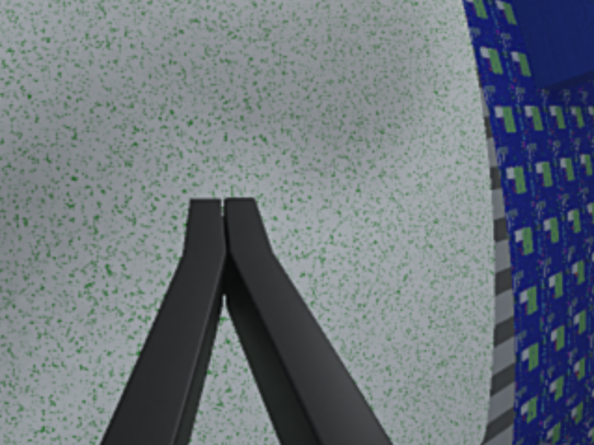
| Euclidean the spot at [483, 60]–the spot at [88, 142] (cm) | 157.0 |
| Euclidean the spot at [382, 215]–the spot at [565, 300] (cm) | 176.8 |
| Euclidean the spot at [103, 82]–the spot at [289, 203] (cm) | 9.6 |
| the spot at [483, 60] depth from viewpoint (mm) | 1482 |
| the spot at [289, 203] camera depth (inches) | 8.5 |
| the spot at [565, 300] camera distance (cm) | 167.1 |
